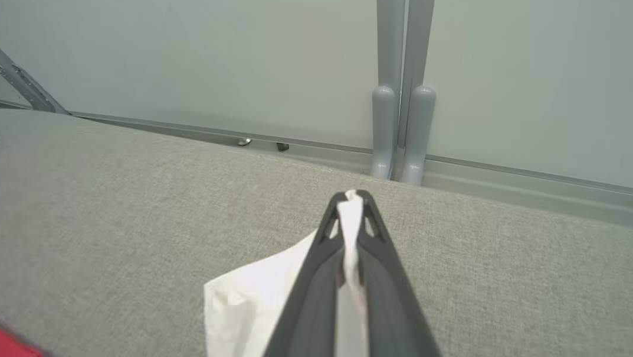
From the lens, the grey post located at <416, 59> is about 0.425m away.
The segment joining the counter located at <554, 289> and the grey post located at <416, 59> has a length of 0.366m.
The counter located at <554, 289> is at a depth of 0.151m.
The front-to-back separation from the spot at <627, 107> back to the spot at <235, 133> is 0.336m.
The camera depth at the spot at <409, 71> is 0.445m.
The depth of the spot at <600, 301> is 0.142m.
